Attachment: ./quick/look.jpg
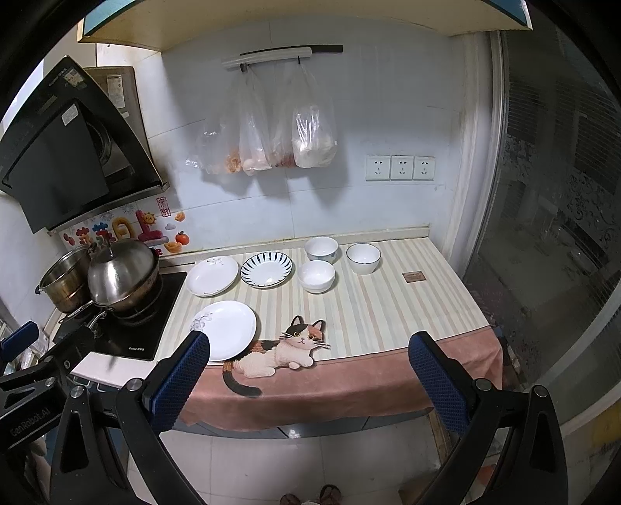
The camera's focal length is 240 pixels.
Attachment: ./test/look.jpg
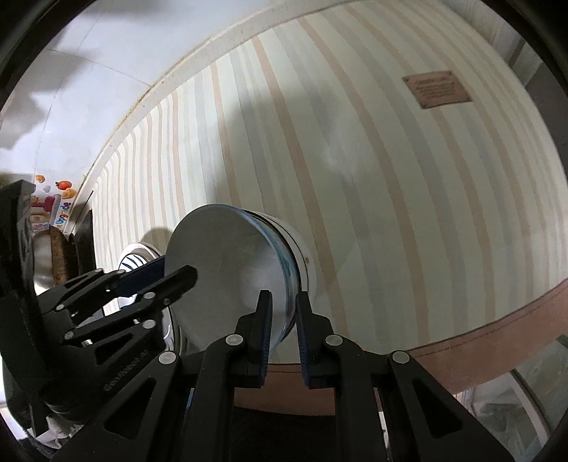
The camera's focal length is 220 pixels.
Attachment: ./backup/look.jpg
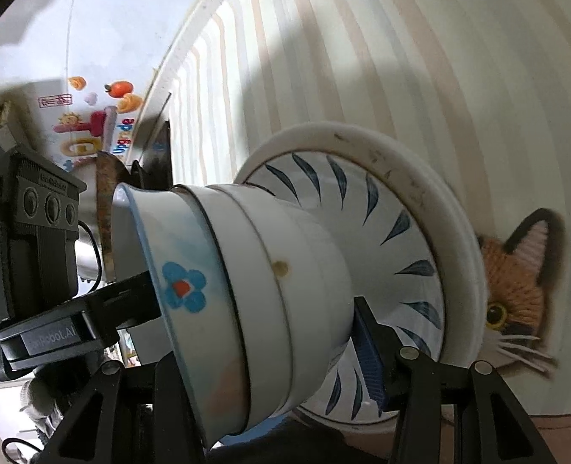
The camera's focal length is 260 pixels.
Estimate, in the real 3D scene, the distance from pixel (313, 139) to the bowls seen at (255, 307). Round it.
Approximately 9 cm.
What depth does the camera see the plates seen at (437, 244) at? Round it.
9 cm, roughly.
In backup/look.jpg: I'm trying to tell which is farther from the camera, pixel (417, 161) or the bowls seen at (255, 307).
Pixel (417, 161) sits farther back.
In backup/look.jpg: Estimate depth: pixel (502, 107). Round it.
It's about 8 cm away.
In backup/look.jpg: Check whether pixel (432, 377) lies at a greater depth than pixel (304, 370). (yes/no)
No
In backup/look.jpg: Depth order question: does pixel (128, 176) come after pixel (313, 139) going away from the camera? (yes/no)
Yes
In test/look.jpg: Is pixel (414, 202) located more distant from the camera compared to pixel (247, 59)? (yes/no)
No
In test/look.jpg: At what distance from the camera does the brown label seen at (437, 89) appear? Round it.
Roughly 15 cm.
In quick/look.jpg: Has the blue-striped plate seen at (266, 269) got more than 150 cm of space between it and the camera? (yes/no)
No
